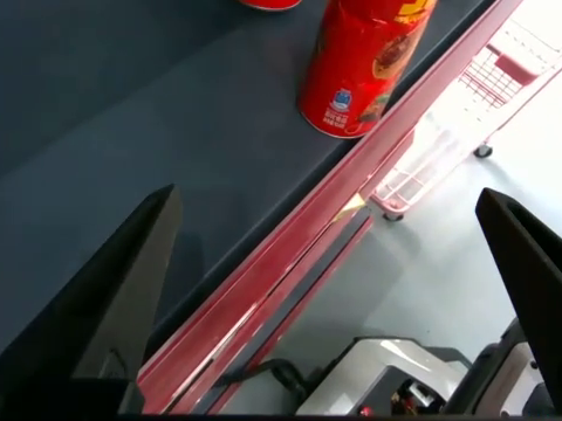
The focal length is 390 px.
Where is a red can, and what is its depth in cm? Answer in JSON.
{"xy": [371, 29], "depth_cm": 21.3}
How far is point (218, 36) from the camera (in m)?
0.314
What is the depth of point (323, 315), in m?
1.166
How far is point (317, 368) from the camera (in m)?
1.101
